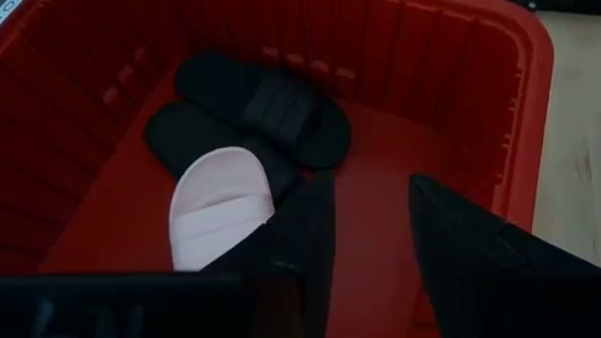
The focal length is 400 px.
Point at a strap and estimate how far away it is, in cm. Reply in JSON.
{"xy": [280, 107], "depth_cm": 45.8}
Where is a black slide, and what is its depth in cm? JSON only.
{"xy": [248, 94], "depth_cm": 47.1}
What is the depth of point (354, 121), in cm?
49.7
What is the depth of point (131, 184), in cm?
46.6
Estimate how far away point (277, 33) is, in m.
0.447
